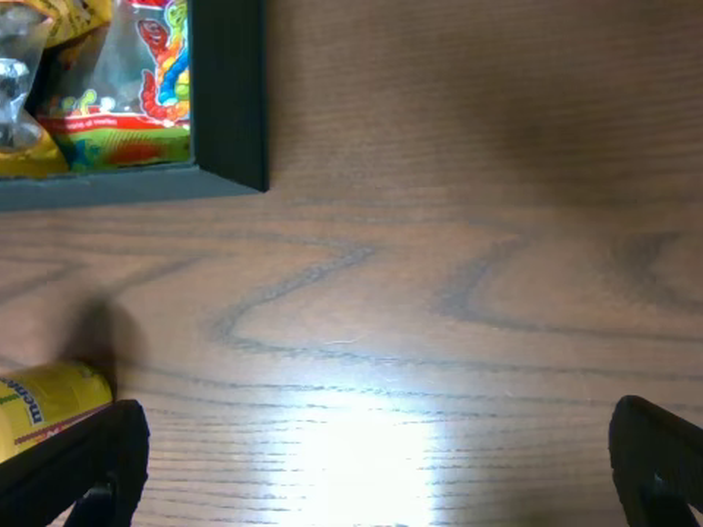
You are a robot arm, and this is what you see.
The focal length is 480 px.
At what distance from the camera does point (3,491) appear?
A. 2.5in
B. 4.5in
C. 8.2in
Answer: A
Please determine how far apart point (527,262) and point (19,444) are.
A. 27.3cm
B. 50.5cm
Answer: A
